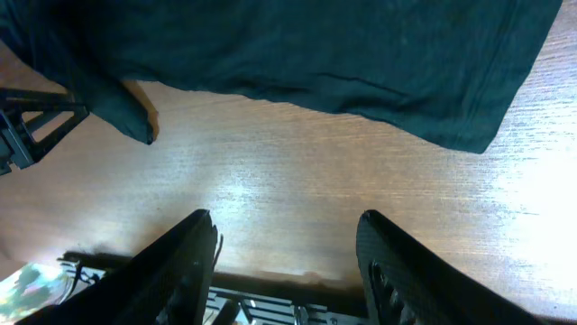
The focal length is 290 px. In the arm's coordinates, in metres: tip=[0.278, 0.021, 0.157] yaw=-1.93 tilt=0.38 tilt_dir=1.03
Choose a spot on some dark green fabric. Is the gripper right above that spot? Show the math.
Dark green fabric: pixel (417, 64)
Where the gripper would land: (363, 134)
Offset right in the picture: about 0.035 m
Offset up in the picture: about 0.058 m
Picture right, in the arm's axes = (cos(yaw), sin(yaw)) = (cos(-1.93), sin(-1.93)) = (-0.352, -0.936)
Picture up, in the arm's axes = (-sin(yaw), cos(yaw)) = (0.936, -0.352)
Move = offset right * picture right + offset up * picture up = 0.035 * (-0.352, -0.936) + 0.058 * (0.936, -0.352) = (0.042, -0.053) m
New position = tip + move = (0.278, 0.021) + (0.042, -0.053) = (0.320, -0.032) m
Length of the move = sqrt(0.042^2 + (-0.053)^2) = 0.068 m
Lined up (within 0.02 m)? 0.068 >= 0.02, so no
